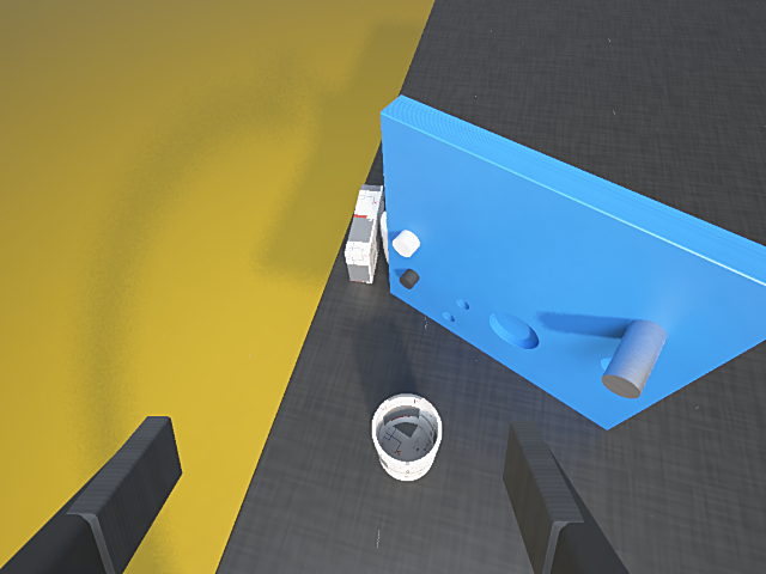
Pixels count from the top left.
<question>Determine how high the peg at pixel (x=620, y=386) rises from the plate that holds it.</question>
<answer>38 mm</answer>
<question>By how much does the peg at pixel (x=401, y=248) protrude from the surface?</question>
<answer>11 mm</answer>
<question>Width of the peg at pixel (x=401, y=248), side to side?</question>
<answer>17 mm</answer>
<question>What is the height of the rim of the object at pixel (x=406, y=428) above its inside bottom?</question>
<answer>65 mm</answer>
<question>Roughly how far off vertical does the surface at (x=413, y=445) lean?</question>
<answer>90°</answer>
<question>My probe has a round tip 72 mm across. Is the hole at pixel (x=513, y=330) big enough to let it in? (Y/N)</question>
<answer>N</answer>
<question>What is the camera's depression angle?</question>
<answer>58°</answer>
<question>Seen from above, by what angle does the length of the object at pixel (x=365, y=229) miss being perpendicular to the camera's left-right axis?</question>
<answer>13°</answer>
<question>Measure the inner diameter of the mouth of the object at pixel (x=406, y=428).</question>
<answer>40 mm</answer>
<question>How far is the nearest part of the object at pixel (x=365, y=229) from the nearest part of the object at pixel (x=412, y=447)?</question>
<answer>136 mm</answer>
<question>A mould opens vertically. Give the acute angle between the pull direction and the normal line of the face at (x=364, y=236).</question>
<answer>1°</answer>
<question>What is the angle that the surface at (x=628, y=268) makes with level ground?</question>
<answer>90°</answer>
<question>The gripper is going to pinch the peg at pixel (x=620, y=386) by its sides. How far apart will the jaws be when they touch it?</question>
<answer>18 mm</answer>
